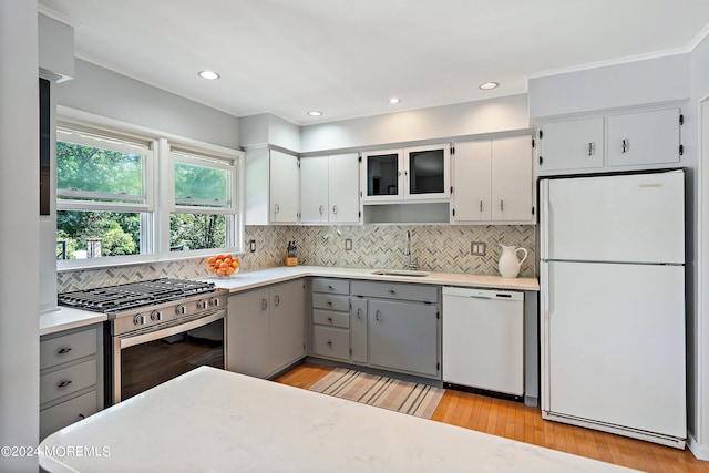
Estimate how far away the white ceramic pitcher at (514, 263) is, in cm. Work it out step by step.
Endpoints: (512, 245), (512, 278)
Physical size ≈ 28.7 cm
Apparent size = 278 - 245 = 33 px
Focal length ≈ 370 px
Distance from the camera = focal length * physical size / apparent size = 370 * 28.7 / 33 = 321.8 cm
